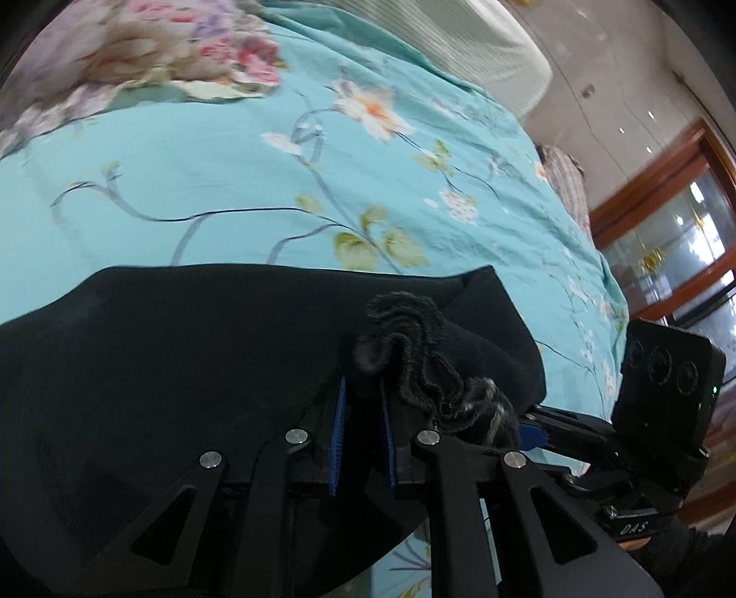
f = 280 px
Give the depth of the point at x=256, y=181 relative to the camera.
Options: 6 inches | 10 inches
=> 6 inches
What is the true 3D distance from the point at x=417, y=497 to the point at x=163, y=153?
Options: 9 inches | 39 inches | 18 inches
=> 9 inches
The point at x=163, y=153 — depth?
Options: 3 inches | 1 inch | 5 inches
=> 5 inches
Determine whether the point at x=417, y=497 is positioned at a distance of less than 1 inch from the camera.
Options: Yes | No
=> No
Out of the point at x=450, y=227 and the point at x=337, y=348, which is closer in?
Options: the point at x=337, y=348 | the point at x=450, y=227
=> the point at x=337, y=348
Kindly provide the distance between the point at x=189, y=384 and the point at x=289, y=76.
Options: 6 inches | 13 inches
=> 13 inches
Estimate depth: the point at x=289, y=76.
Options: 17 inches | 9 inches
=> 9 inches
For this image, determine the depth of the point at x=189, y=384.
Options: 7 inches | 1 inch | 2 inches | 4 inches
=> 4 inches
